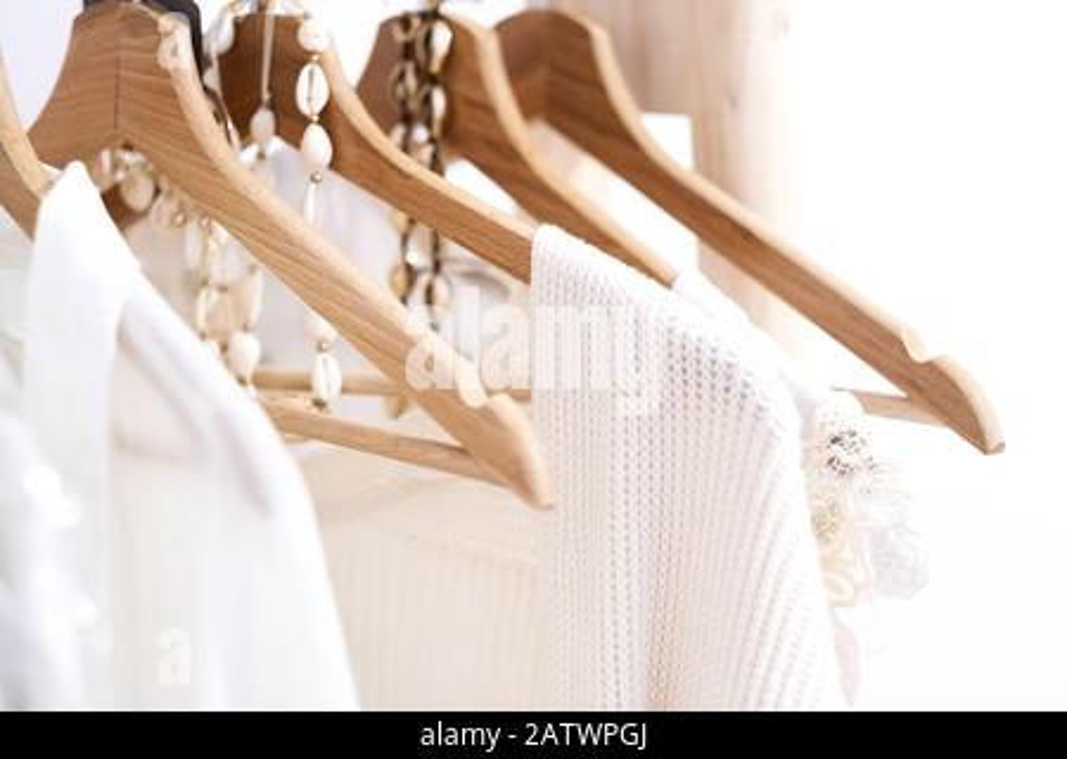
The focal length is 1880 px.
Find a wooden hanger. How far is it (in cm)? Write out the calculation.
Position in the image: (624, 145)
Edges: (501, 27), (999, 449)
Span in pixels = √((999 − 501)² + (449 − 27)²) = 653 px
Physical span ≈ 29.0 cm
Depth = focal length × physical span ÷ span in pixels = 1880 × 29.0 ÷ 653 = 83.5 cm
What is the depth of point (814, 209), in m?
0.923
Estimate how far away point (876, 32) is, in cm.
90.8
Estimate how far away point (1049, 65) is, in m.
0.868
